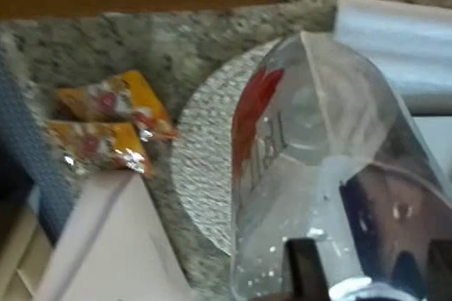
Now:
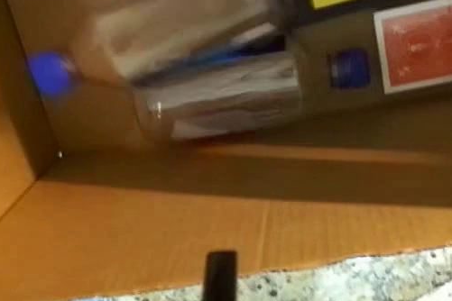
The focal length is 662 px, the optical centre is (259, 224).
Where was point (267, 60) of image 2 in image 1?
out of view
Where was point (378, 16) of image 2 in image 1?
out of view
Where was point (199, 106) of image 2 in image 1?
out of view
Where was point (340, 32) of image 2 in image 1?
out of view
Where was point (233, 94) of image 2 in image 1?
out of view
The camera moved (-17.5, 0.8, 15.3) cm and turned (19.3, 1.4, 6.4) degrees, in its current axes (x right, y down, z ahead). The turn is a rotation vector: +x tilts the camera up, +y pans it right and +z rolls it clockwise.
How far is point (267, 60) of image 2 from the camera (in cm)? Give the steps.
Same point in image 1: out of view, so can't triangulate
Estimated depth ≈ 49.9 cm
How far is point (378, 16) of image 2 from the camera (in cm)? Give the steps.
Same point in image 1: out of view, so can't triangulate
Estimated depth ≈ 50.1 cm
